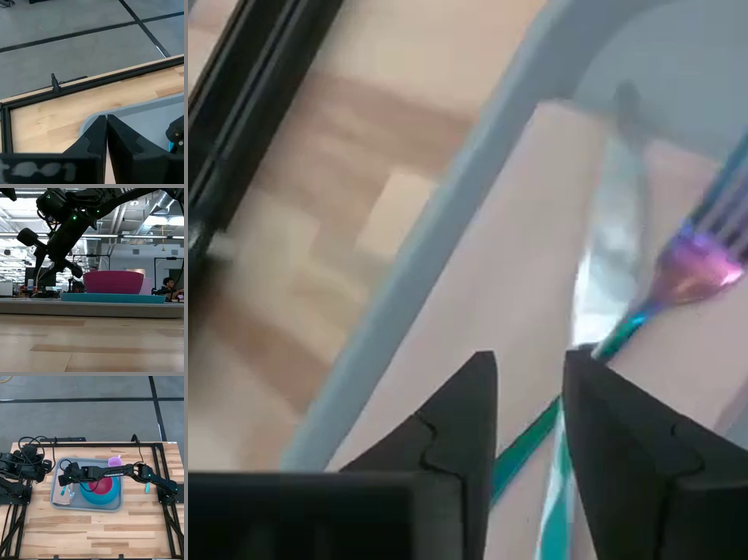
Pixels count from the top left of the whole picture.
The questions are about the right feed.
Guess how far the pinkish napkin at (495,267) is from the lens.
Maybe 20.8 cm.
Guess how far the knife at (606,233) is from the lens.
Maybe 19.1 cm.
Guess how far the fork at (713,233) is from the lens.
Maybe 17.0 cm.
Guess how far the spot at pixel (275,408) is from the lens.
Maybe 26.1 cm.
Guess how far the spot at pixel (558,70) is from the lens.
Maybe 21.4 cm.
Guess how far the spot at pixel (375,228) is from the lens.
Maybe 25.8 cm.
